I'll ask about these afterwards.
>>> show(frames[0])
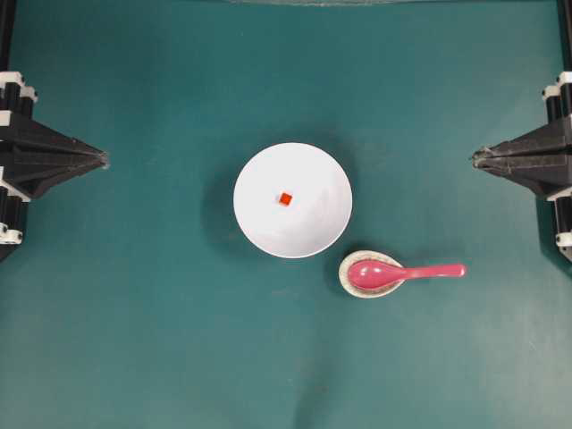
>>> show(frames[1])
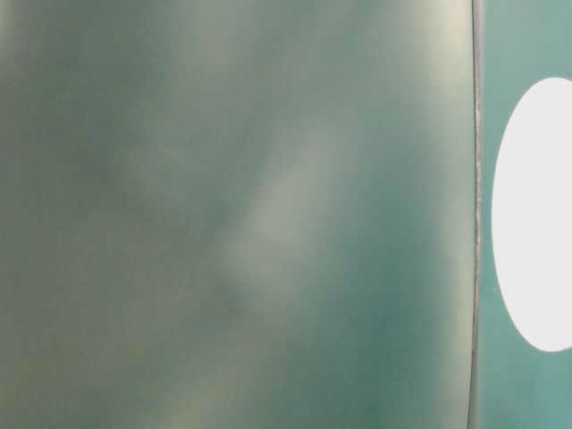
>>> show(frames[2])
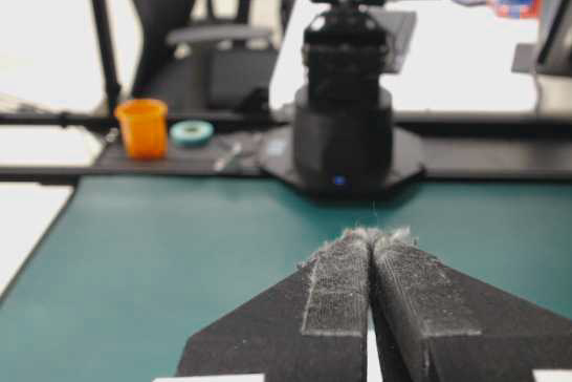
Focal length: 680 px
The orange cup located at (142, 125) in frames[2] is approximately 6 centimeters in width.
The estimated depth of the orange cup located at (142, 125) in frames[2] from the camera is 82 centimeters.
